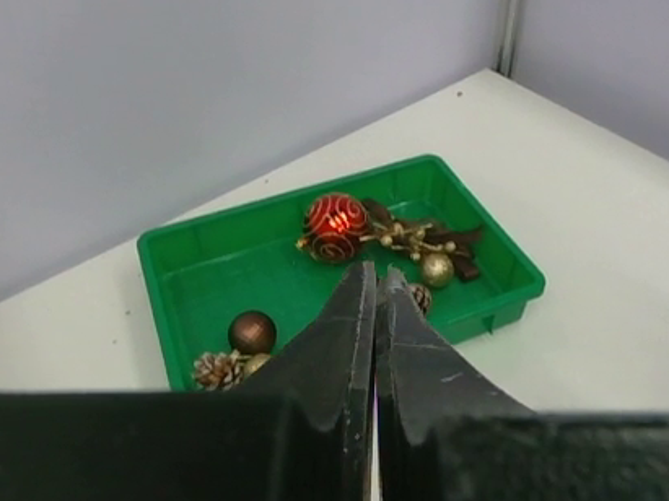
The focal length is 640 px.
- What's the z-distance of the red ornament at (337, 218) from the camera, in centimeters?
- Maybe 70.1 centimeters.
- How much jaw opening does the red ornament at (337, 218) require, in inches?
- 2.7 inches or so.
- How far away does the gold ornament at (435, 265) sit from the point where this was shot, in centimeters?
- Roughly 69.5 centimeters from the viewpoint.
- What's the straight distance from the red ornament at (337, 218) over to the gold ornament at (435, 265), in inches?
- They're about 4.7 inches apart.
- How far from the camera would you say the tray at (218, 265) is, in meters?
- I'd estimate 0.733 meters.
